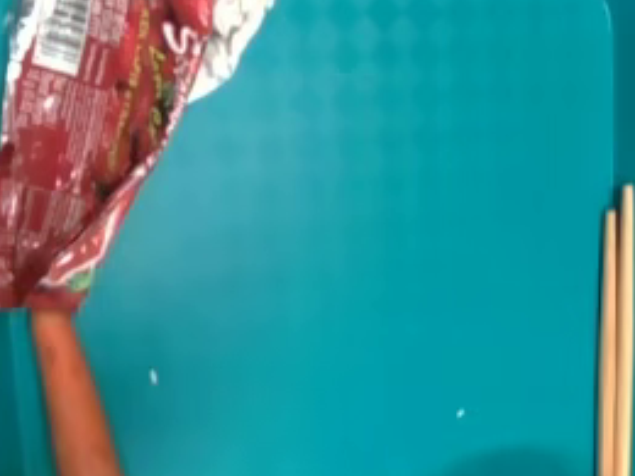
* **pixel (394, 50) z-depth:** 14 in
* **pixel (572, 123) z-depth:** 15 in
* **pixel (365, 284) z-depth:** 14 in
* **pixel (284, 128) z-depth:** 13 in
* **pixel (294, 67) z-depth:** 13 in
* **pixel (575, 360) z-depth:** 15 in
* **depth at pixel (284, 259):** 13 in
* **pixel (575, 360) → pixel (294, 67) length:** 7 in
